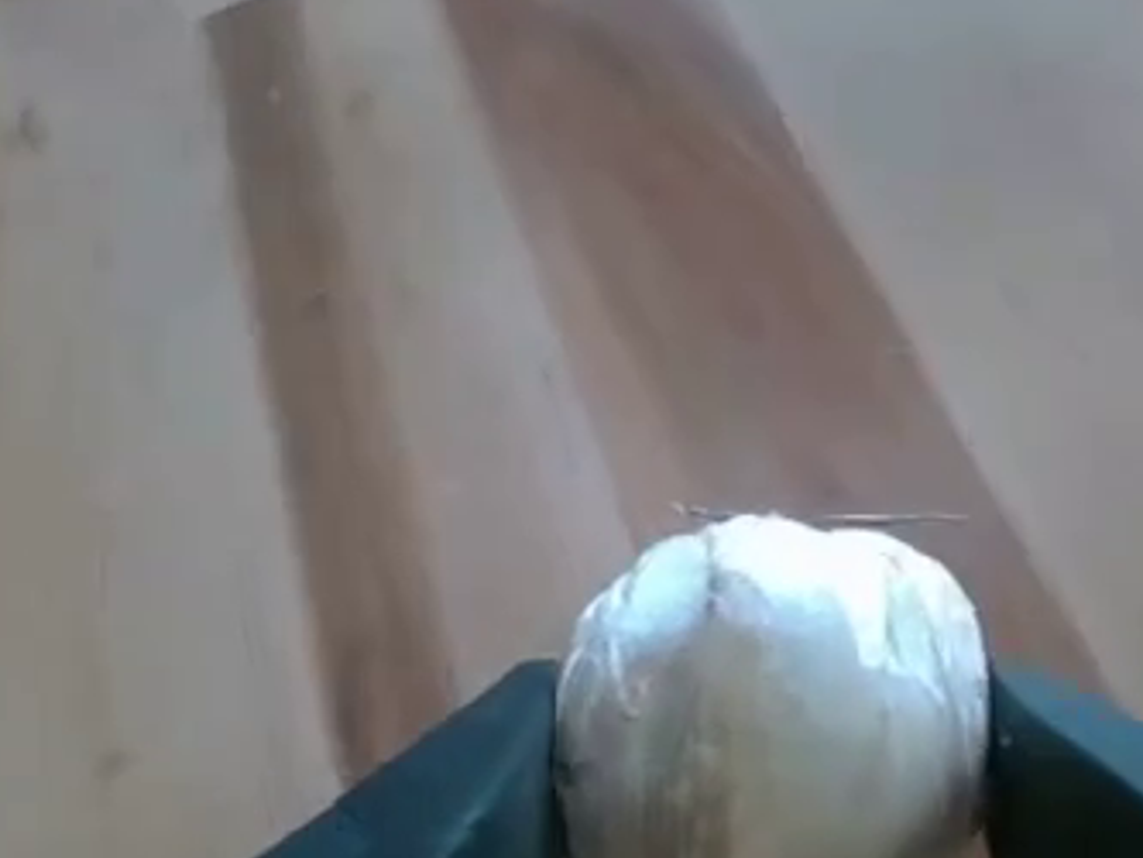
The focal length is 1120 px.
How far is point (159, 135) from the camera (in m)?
0.198
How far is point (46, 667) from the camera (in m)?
0.153
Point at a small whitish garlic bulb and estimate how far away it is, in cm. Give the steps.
Pixel: (777, 664)
Opposite edges: (568, 825), (973, 825)
Size in pixels = 973 - 568 = 405 px
Physical size ≈ 3.4 cm
Distance from the camera = focal length * physical size / size in pixels = 1120 * 3.4 / 405 = 9.4 cm
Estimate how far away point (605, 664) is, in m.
0.094
